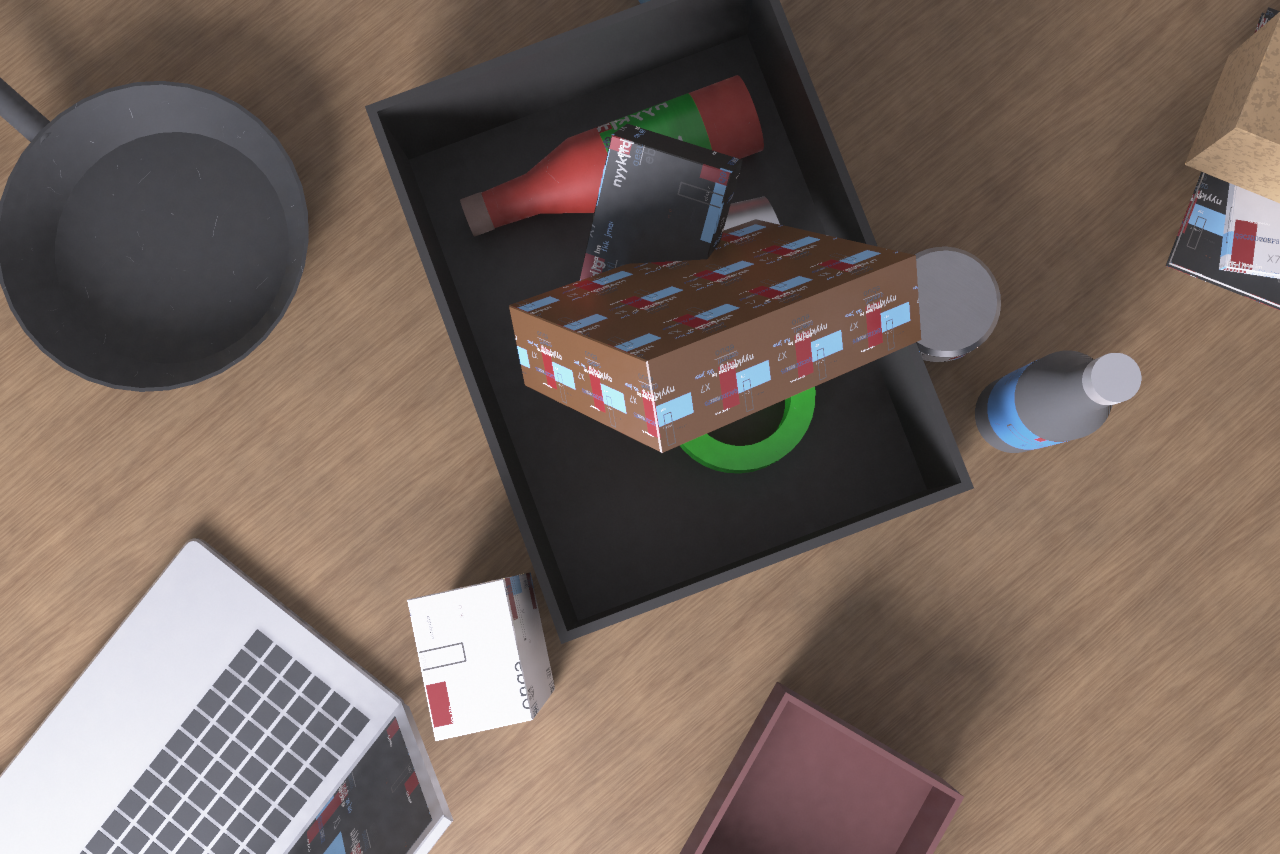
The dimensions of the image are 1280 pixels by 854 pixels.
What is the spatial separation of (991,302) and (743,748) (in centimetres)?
38.3

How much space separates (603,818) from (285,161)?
556 mm

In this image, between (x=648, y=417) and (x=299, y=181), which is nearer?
(x=648, y=417)

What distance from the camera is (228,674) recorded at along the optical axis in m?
1.00

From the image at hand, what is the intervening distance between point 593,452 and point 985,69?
43.5cm

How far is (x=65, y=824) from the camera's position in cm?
99.0

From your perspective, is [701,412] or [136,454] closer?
[701,412]

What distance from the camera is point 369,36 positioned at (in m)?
1.05

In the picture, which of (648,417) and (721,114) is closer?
(648,417)

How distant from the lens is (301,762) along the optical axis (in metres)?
0.99

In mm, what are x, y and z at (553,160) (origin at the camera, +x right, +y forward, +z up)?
(-65, 985, 200)

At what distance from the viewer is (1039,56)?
1.04 meters

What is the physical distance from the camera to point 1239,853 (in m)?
0.98

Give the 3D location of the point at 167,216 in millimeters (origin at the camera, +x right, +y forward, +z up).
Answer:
(-374, 1038, 167)

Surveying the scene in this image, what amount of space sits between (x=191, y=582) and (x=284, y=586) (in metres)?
0.07

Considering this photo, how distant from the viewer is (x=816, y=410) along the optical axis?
1.02 m

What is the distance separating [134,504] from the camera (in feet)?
3.35

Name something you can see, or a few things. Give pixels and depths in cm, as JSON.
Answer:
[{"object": "can", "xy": [954, 303], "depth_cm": 99.0}, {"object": "pan", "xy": [149, 233], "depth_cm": 103.7}]
